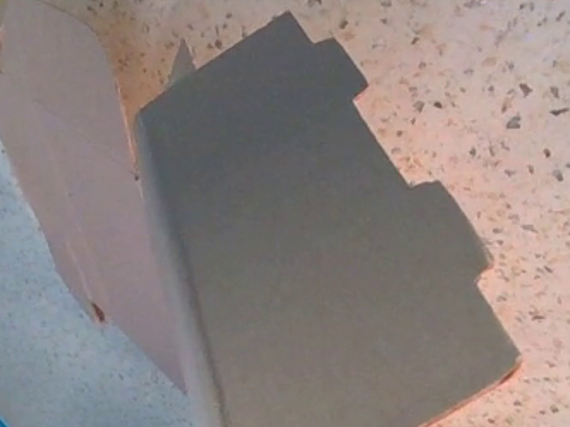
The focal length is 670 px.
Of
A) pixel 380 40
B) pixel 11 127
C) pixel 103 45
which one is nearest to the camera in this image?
pixel 380 40

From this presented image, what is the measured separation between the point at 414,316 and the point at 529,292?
136 millimetres

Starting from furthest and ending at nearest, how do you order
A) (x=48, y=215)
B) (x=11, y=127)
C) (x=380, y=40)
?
(x=48, y=215), (x=11, y=127), (x=380, y=40)

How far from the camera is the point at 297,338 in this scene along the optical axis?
9.0cm

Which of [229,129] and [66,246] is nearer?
[229,129]

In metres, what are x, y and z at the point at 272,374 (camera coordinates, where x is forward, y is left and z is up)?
(0.088, 0.002, -0.021)

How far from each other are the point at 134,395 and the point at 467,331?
1.216 ft

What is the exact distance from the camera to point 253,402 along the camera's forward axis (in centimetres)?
8.6

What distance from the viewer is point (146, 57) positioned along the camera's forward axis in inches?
9.85

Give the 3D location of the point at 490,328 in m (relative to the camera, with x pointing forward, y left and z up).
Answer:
(0.084, -0.025, -0.014)

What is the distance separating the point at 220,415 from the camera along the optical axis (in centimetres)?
8.7

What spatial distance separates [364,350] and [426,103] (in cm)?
12.5

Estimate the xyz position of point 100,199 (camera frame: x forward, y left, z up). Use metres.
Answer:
(0.308, 0.085, 0.006)

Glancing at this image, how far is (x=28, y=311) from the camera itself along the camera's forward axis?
1.464ft

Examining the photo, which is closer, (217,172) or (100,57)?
(217,172)

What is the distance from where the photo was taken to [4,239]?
0.405 m

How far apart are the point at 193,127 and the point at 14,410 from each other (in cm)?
55.7

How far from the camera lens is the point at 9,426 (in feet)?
2.112

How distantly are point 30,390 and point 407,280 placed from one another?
1.714ft

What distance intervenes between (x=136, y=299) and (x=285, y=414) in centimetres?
26.7

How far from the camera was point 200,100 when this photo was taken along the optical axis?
142 mm

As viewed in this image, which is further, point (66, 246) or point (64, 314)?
point (64, 314)

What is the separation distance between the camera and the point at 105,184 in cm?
29.8
